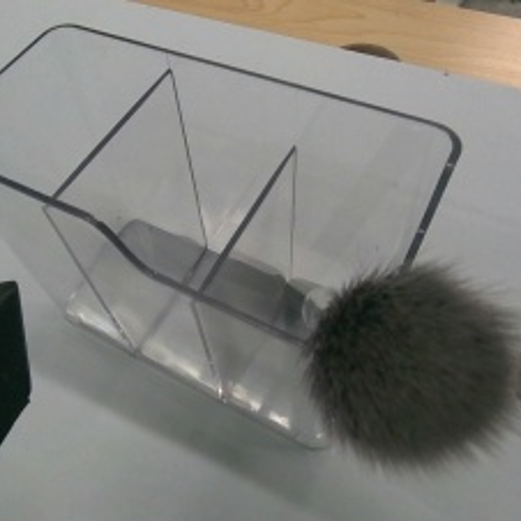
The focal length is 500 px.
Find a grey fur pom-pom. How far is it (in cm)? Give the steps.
Location: (416, 365)
Endpoints: (360, 280), (466, 450)
Apparent size = √((466 − 360)² + (450 − 280)²) = 200 px
Real size ≈ 2.5 cm
Depth = focal length × real size / apparent size = 500 × 2.5 / 200 = 6.2 cm
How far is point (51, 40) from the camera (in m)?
0.16
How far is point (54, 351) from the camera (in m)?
0.21
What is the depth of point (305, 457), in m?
0.18
